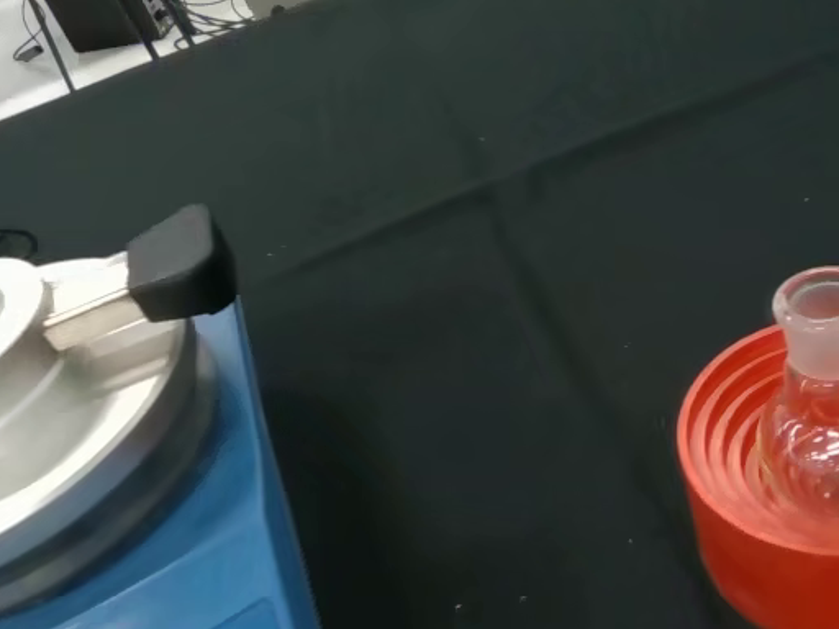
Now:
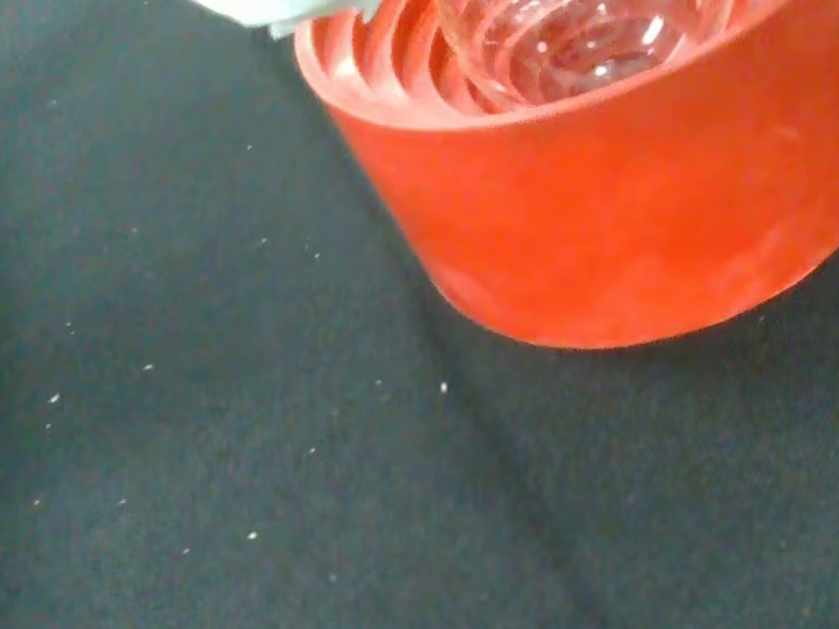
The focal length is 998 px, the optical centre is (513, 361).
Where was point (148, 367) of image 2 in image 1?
[522, 598]
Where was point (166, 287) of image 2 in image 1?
[526, 543]
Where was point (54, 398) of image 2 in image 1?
[458, 606]
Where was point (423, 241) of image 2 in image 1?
[727, 573]
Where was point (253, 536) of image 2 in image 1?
out of view
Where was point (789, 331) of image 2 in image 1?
out of view
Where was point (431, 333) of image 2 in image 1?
[714, 617]
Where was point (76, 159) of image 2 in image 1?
[441, 426]
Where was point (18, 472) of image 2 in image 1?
out of view
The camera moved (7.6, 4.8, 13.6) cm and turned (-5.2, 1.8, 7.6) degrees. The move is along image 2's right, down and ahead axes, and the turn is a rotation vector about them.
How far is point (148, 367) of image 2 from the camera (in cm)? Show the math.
Match in image 1: (522, 598)
Lens distortion: small
With the camera's turn undone = (522, 598) rotated by (5.2, -1.8, -7.6) degrees = (516, 503)
Parallax in x = 516 - 148 = 368 px
Pixels from centre = 516 - 513 = 3 px
Depth = (focal length × move right - pixels from centre × move ahead) / parallax = (998 × 7.6 - 3 × 13.6) / 368 = (7584.8 - 40.8) / 368 = 7544 / 368 = 20.5 cm
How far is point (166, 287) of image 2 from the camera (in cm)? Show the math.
Match in image 1: (526, 543)
Lens distortion: small
With the camera's turn undone = (526, 543) rotated by (5.2, -1.8, -7.6) degrees = (512, 450)
Parallax in x = 512 - 166 = 346 px
Pixels from centre = 512 - 513 = -1 px
Depth = (focal length × move right - pixels from centre × move ahead) / parallax = (998 × 7.6 - (-1) × 13.6) / 346 = (7584.8 - (-13.6)) / 346 = 7598.4 / 346 = 22.0 cm
